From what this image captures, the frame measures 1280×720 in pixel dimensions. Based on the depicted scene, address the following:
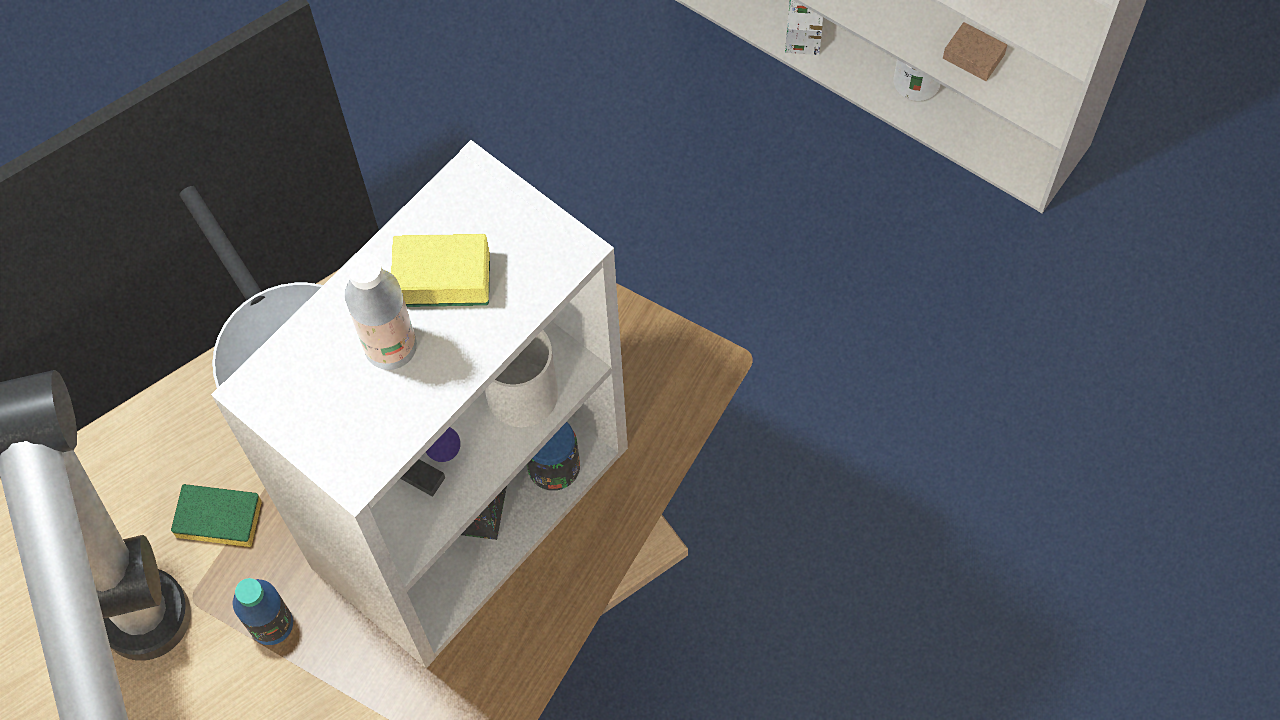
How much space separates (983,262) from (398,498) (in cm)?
156.4

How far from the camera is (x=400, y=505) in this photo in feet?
6.690

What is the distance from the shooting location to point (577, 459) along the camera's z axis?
2286 millimetres

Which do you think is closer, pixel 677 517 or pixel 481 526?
pixel 481 526

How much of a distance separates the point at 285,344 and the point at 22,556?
0.339m

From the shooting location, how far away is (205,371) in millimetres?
2416

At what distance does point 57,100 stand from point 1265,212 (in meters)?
2.195

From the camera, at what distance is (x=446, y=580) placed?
227.6 cm

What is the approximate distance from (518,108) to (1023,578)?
4.057 ft

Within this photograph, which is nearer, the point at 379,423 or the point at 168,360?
the point at 379,423

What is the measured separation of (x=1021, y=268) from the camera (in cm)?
330.1

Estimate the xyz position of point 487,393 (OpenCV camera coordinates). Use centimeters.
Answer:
(-16.4, 3.6, 203.4)

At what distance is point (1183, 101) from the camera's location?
343.3cm

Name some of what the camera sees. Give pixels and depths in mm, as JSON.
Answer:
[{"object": "sponge", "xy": [442, 269], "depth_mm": 1817}, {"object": "bottle", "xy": [262, 611], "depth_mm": 2174}]

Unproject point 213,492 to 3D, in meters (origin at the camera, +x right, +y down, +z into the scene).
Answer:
(-0.524, 0.163, 2.319)

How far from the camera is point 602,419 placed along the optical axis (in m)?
2.278

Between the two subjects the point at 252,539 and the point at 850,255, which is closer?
the point at 252,539

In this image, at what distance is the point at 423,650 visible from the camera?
2.195 m
